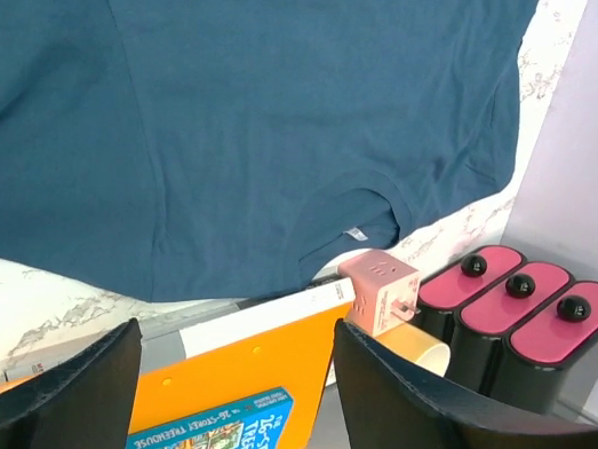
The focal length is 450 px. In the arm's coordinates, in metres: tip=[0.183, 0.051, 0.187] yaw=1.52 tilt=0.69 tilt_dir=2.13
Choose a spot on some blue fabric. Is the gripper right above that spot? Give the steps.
Blue fabric: at (150, 149)
Going straight down, the gripper lands at: (75, 198)
Error right in the image ≈ 0.053 m
Error up in the image ≈ 0.024 m
Image right, in the arm's axes = (cos(yaw), sin(yaw)) = (cos(1.52), sin(1.52)) = (0.051, 0.999)
Image up, in the arm's axes = (-sin(yaw), cos(yaw)) = (-0.999, 0.051)
Move = error right × image right + error up × image up = 0.053 × (0.051, 0.999) + 0.024 × (-0.999, 0.051) = (-0.021, 0.054) m
Goal = tip + move = (0.183, 0.051) + (-0.021, 0.054) = (0.162, 0.105) m
Length of the move = √((-0.021)² + 0.054²) = 0.058 m
Lined up (within 0.02 m)? 0.058 ≥ 0.02, so no
